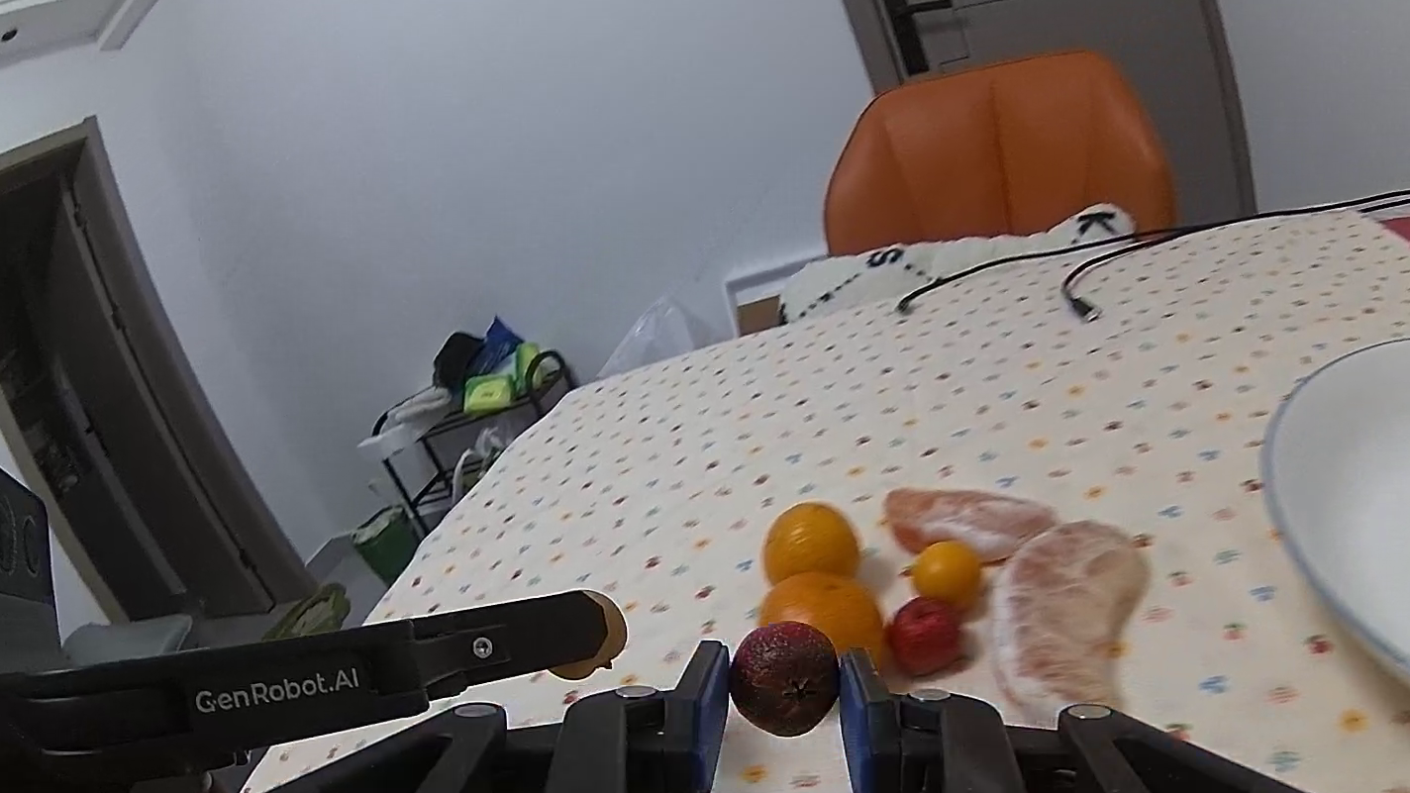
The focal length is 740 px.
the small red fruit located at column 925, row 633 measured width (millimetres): 24
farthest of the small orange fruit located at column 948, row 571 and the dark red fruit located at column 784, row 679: small orange fruit
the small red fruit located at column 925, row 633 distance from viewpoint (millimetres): 223
